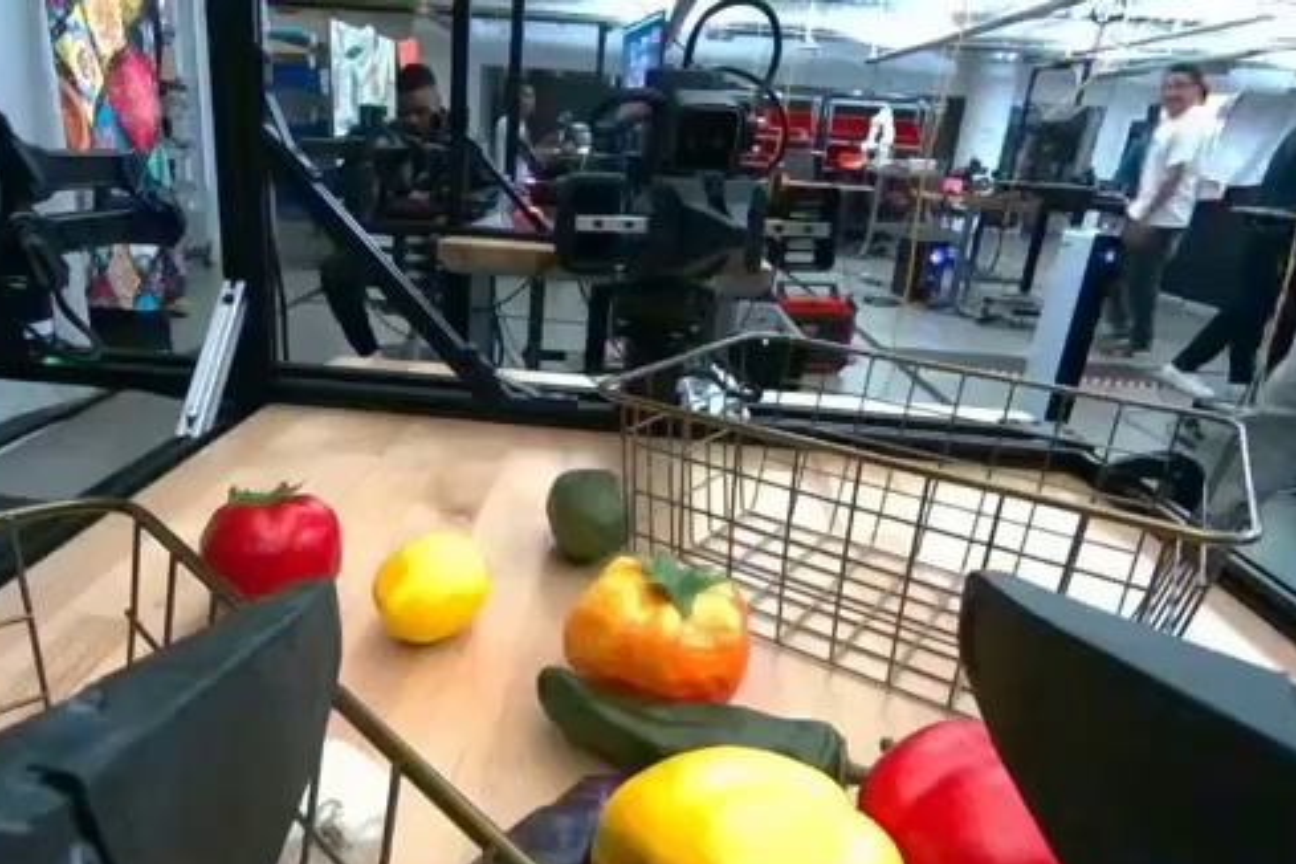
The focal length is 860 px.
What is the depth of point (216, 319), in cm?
77.3
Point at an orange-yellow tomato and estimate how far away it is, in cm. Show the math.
Position in the image: (653, 632)
Edge pixels: (579, 603), (745, 649)
Size in pixels = √((745 - 579)² + (649 - 603)²) = 172 px
True size ≈ 7.7 cm
Depth = focal length × true size / size in pixels = 860 × 7.7 / 172 = 38.5 cm
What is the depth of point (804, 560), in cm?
55.7
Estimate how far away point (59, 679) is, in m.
0.406
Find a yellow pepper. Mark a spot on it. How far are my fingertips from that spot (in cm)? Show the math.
Where the fingertips would meet: at (641, 624), depth ≈ 10.9 cm
Yellow pepper: at (743, 862), depth ≈ 23.2 cm
Ahead = object depth - fingertip depth = 23.2 - 10.9 = 12.3 cm
Right of the fingertips ≈ 4.0 cm
Down from the fingertips ≈ 8.6 cm
Straight-line distance = √(ahead² + right² + down²) = √(12.3² + 4.0² + 8.6²) = 15.5 cm
